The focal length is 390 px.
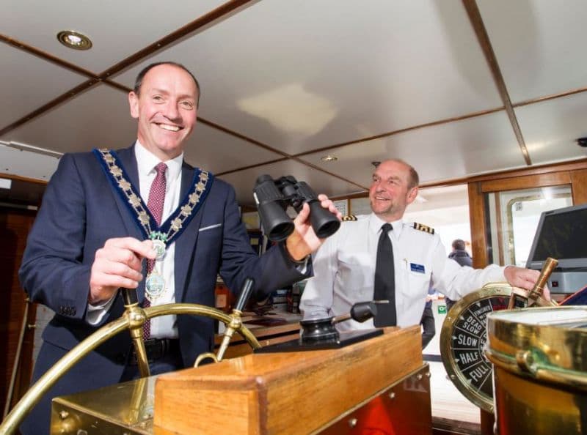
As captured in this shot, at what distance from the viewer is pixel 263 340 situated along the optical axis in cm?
379

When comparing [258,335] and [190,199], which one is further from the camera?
[258,335]

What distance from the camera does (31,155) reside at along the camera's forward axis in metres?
3.35

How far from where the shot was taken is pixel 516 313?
0.59 metres

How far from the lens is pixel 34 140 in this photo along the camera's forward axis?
3045 mm

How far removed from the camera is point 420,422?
2.31ft

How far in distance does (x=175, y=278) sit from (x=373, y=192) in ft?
6.02

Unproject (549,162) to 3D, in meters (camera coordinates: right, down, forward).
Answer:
(2.40, -0.51, 3.66)

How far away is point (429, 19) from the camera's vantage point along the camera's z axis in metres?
1.59

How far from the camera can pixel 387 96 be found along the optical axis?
7.46 ft

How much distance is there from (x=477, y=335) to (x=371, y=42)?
4.22ft

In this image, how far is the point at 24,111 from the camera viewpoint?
2.50m

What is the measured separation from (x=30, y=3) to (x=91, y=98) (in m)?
0.84

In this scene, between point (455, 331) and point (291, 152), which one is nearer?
point (455, 331)

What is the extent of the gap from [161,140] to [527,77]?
6.23ft

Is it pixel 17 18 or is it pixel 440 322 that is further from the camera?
pixel 440 322

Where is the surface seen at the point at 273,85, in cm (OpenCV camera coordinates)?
(-11, -73, 214)

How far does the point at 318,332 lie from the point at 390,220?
2.31m

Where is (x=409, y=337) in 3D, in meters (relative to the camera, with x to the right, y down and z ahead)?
(0.22, 0.22, 0.73)

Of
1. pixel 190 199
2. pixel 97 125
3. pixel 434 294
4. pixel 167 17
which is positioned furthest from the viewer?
pixel 434 294

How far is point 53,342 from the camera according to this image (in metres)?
1.06

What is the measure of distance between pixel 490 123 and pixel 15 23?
2.73 meters

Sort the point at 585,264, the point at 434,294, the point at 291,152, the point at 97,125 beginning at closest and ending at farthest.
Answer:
1. the point at 585,264
2. the point at 97,125
3. the point at 291,152
4. the point at 434,294
